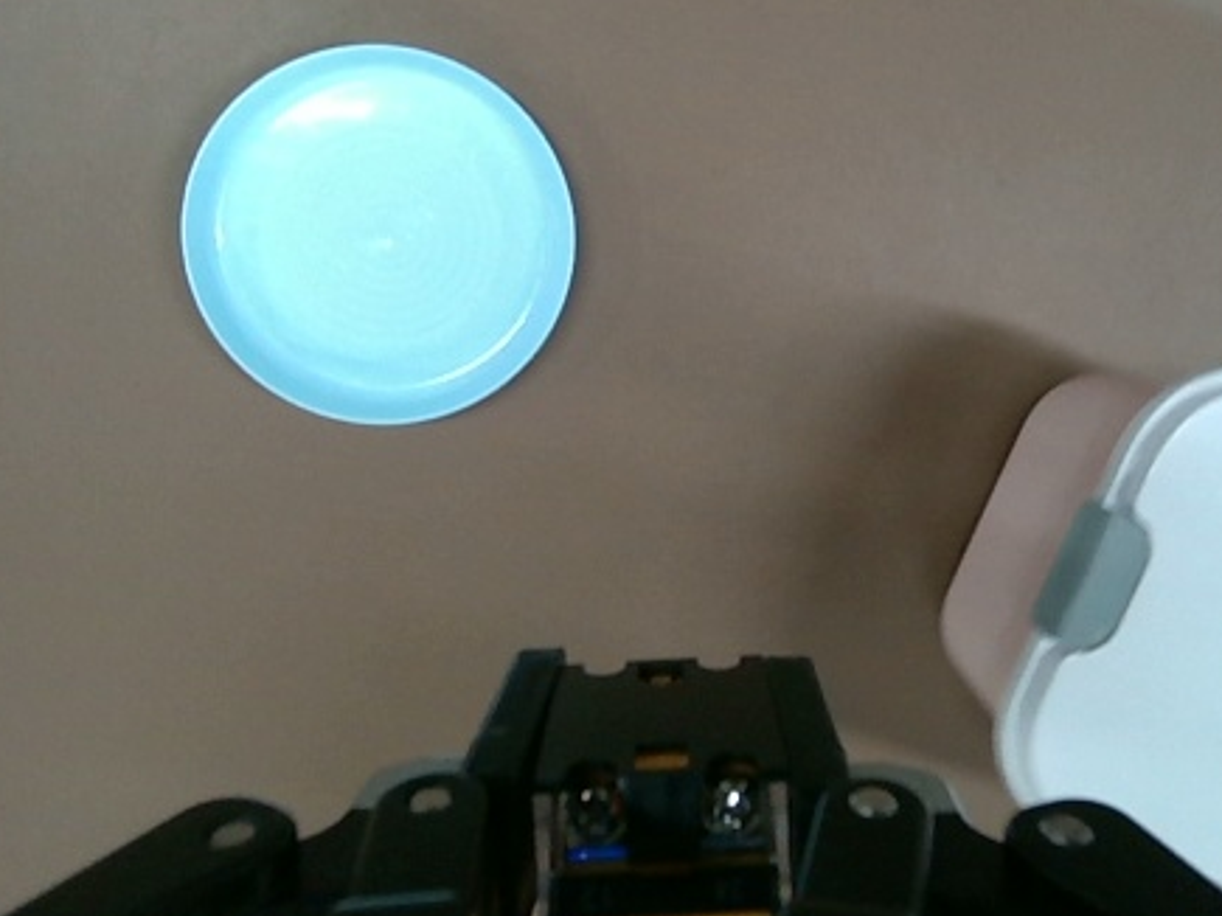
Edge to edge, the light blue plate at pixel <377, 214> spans 18.5 centimetres.
